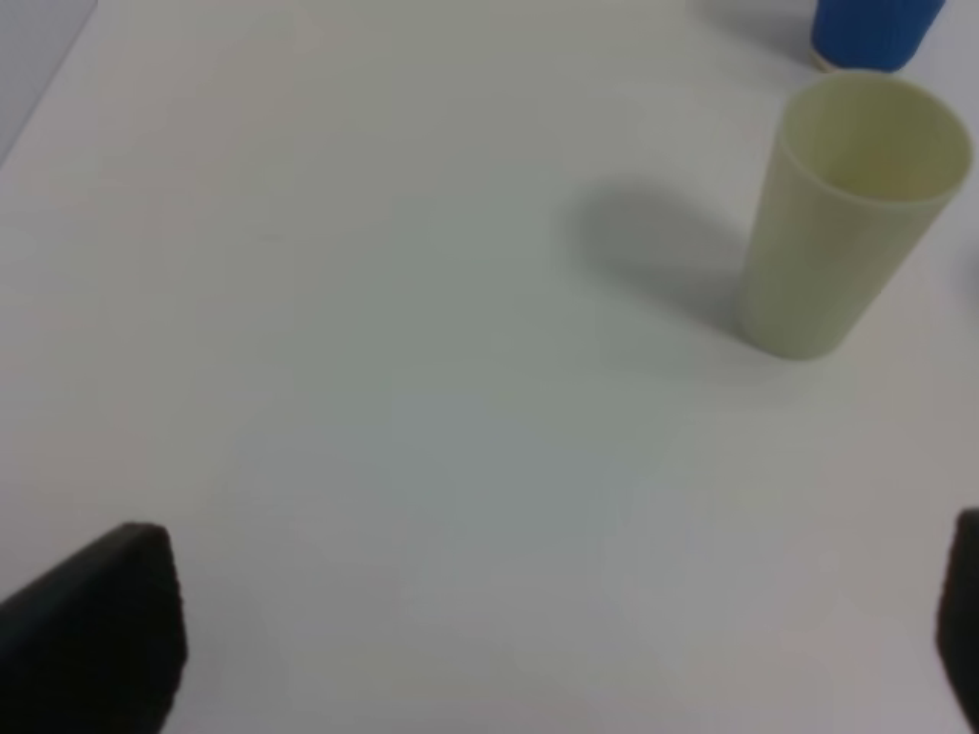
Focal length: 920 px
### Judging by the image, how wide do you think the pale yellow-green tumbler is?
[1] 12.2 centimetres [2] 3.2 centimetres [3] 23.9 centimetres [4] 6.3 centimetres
[4]

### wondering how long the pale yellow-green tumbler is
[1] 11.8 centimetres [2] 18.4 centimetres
[1]

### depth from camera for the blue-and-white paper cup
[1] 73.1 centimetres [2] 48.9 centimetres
[2]

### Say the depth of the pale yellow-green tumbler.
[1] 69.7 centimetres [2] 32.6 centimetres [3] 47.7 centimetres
[2]

